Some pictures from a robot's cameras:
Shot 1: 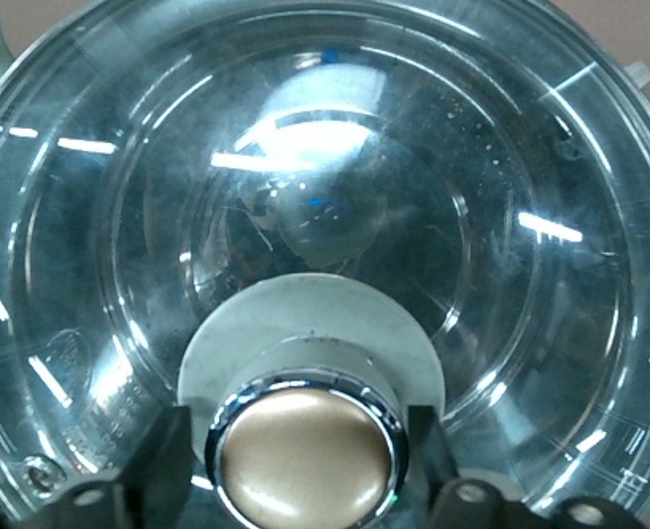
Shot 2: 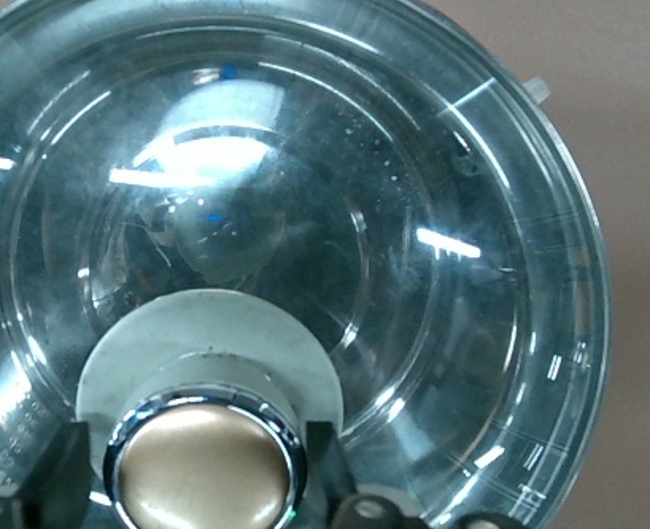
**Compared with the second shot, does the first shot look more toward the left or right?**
Left

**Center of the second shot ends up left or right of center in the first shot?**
Right

